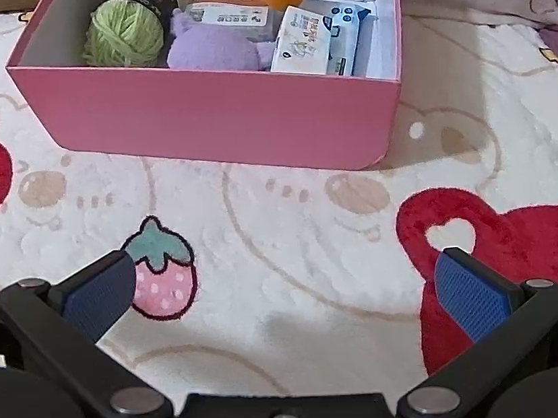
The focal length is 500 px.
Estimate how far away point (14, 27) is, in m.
0.497
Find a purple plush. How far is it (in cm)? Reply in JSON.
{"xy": [213, 47], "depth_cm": 40.4}
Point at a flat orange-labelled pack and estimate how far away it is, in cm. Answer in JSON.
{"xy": [230, 11], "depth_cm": 44.3}
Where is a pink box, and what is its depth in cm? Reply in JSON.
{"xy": [213, 114], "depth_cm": 34.0}
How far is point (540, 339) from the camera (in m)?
0.069
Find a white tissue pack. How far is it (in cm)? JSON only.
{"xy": [311, 40], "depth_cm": 40.6}
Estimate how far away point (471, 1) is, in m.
0.452
